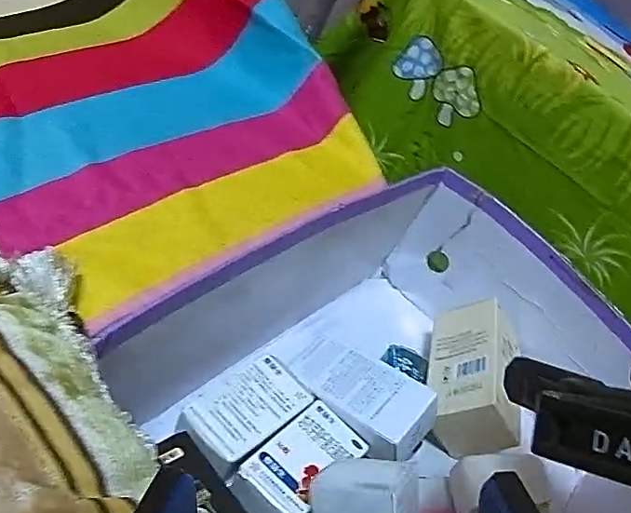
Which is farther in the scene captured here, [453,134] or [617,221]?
[453,134]

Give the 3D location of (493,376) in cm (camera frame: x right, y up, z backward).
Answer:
(11.0, -7.3, -33.5)

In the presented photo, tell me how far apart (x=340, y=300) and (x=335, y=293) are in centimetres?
1.0

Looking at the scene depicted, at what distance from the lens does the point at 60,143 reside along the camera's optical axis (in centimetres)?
29.2

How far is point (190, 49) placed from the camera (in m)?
0.407

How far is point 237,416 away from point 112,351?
0.297 ft

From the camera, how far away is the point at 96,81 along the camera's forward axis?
349 mm

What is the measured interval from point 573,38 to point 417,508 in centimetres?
55.7

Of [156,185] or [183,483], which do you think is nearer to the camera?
[183,483]

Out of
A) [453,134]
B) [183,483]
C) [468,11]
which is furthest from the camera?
[453,134]

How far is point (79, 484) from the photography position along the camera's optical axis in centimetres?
12.2

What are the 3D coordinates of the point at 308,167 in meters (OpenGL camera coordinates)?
(-0.005, 0.056, -0.355)

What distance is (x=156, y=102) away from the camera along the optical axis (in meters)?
0.350

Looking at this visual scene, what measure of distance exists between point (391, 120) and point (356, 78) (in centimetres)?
5.9

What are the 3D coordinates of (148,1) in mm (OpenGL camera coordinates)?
(-135, 210, -420)

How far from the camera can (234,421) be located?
0.926 ft

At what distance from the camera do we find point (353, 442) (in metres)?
0.299

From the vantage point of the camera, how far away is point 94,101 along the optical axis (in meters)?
0.331

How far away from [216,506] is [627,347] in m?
0.292

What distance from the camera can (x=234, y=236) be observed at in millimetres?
287

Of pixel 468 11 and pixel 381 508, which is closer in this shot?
pixel 381 508

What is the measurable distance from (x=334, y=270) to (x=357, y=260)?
0.031 metres

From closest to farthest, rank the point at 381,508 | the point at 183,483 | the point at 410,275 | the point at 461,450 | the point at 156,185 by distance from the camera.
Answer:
1. the point at 183,483
2. the point at 381,508
3. the point at 156,185
4. the point at 461,450
5. the point at 410,275
